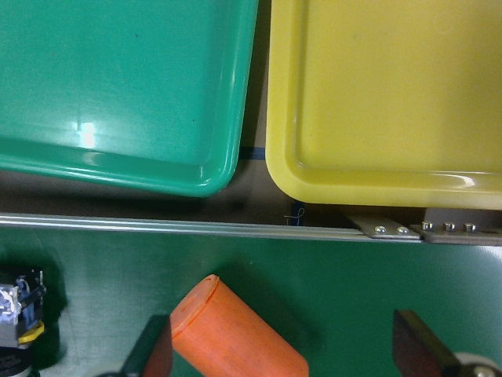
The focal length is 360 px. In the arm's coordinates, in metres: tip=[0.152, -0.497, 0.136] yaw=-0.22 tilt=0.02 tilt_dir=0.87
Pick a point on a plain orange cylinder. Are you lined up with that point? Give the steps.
Plain orange cylinder: at (234, 337)
Spot straight below the gripper: (270, 270)
Error right in the image ≈ -0.022 m
Error up in the image ≈ -0.022 m
Image right, in the arm's axes = (cos(yaw), sin(yaw)) = (cos(-0.22), sin(-0.22)) = (0.976, -0.218)
Image up, in the arm's axes = (-sin(yaw), cos(yaw)) = (0.218, 0.976)
Move = error right * image right + error up * image up = -0.022 * (0.976, -0.218) + (-0.022) * (0.218, 0.976) = (-0.026, -0.017) m
Goal = tip + move = (0.152, -0.497) + (-0.026, -0.017) = (0.126, -0.514) m
Length of the move = sqrt((-0.026)^2 + (-0.017)^2) = 0.031 m
Lined up (within 0.02 m)? 0.031 >= 0.02, so no
